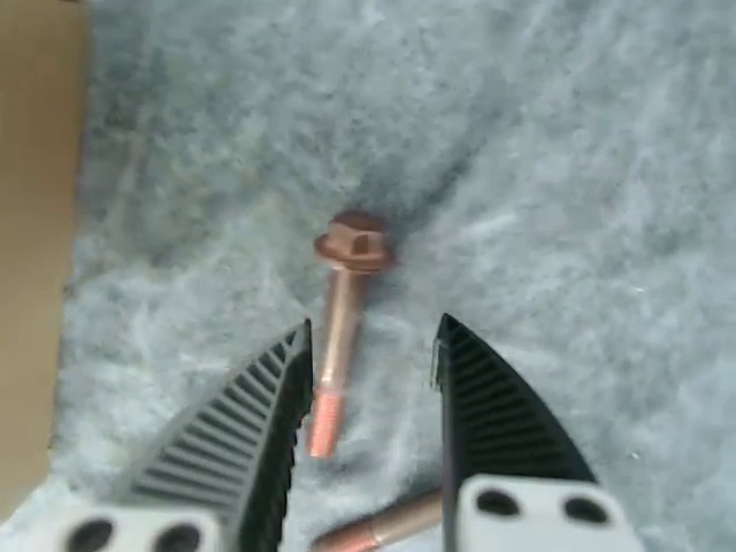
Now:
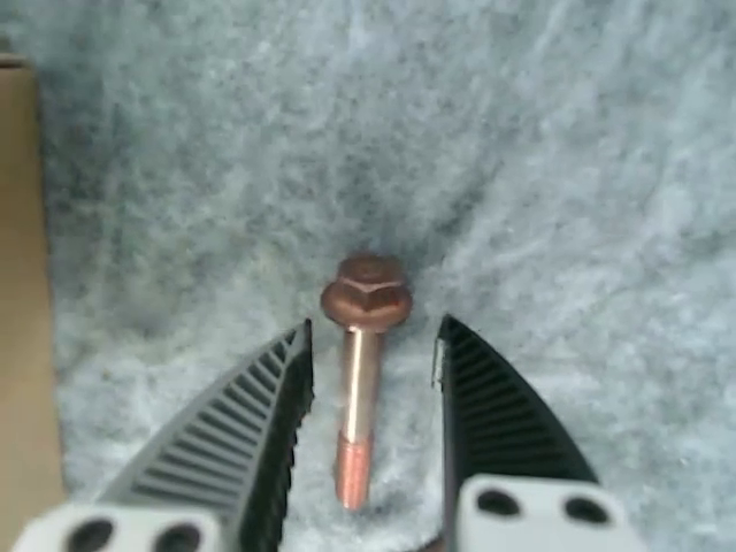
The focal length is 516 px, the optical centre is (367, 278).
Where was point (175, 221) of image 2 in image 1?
[194, 157]
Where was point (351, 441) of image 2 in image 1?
[326, 388]
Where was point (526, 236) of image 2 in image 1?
[501, 212]
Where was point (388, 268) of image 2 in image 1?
[373, 220]
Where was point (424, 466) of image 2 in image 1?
[392, 427]
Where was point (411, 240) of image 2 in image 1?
[400, 206]
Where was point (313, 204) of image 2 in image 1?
[318, 160]
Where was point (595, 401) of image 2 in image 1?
[555, 382]
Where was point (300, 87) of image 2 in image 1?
[317, 53]
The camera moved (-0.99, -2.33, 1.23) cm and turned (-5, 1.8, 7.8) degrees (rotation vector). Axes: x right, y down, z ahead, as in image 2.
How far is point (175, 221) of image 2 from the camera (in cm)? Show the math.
Same point in image 1: (194, 157)
Lens distortion: small
Without the rotation = (194, 157) rotated by (5, -1.8, -7.8) degrees = (153, 134)
Parallax in y = 134 - 221 = -87 px
Pixels from centre = 134 - 278 = -144 px
Depth = (focal length · move down - pixels from centre · move ahead) / parallax = (516 · (-2.33) - (-144) · 1.23) / (-87) = (-1202.28 - (-177.12)) / (-87) = -1025.16 / (-87) = 11.8 cm
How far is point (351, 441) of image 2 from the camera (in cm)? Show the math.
Same point in image 1: (326, 388)
Lens distortion: small
Without the rotation = (326, 388) rotated by (5, -1.8, -7.8) degrees = (323, 348)
Parallax in y = 348 - 441 = -93 px
Pixels from centre = 348 - 278 = 70 px
Depth = (focal length · move down - pixels from centre · move ahead) / parallax = (516 · (-2.33) - 70 · 1.23) / (-93) = (-1202.28 - 86.1) / (-93) = -1288.38 / (-93) = 13.9 cm
